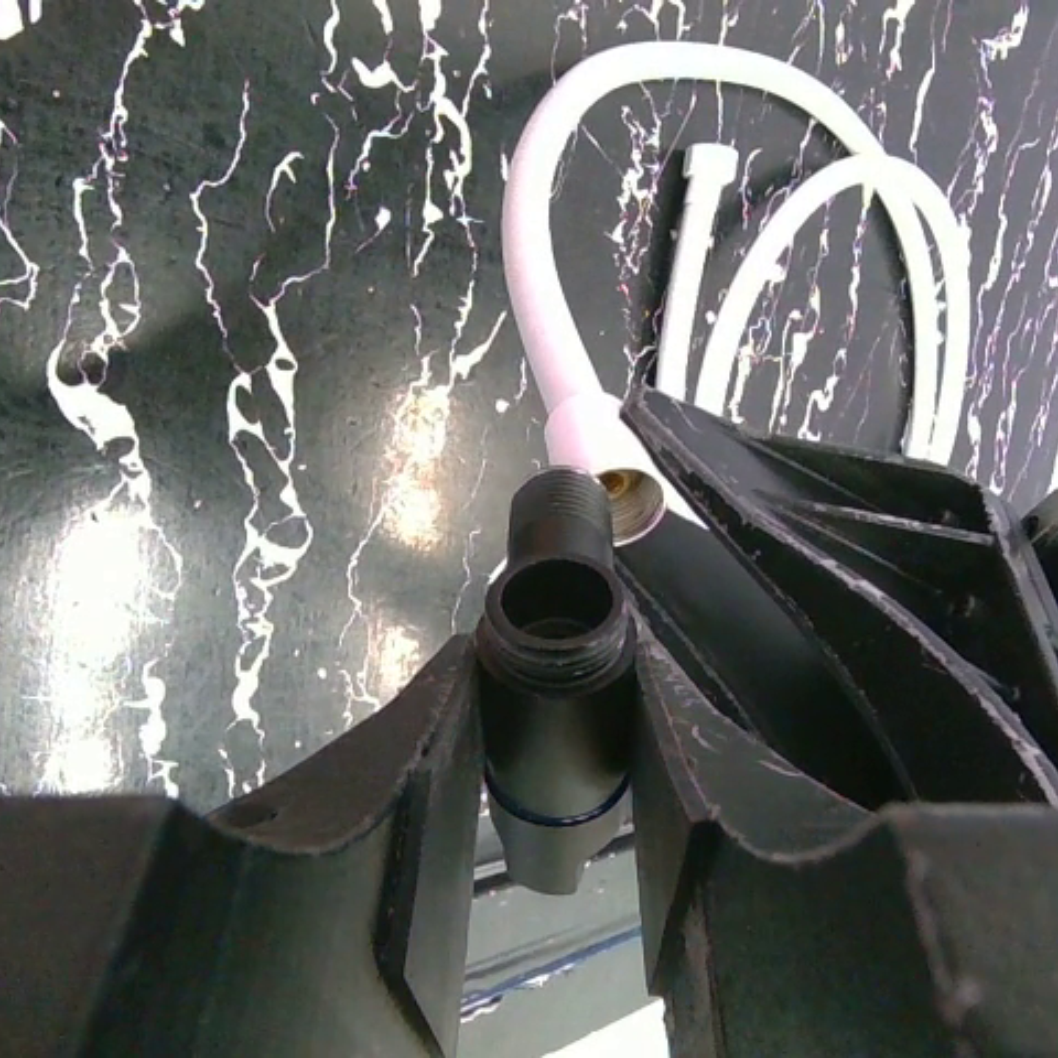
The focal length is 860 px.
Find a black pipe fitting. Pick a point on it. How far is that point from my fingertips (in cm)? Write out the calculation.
Where the fingertips would meet: pixel (554, 649), depth ≈ 14.9 cm
Black pipe fitting: pixel (554, 638), depth ≈ 13.1 cm
Ahead = object depth - fingertip depth = 13.1 - 14.9 = -1.8 cm
Right of the fingertips ≈ 0.0 cm
Down from the fingertips ≈ -0.4 cm
Straight-line distance = sqrt(ahead^2 + right^2 + down^2) = sqrt((-1.8)^2 + 0.0^2 + (-0.4)^2) = 1.8 cm
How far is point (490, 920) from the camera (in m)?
0.436
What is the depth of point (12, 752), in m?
0.276
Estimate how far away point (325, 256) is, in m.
0.305
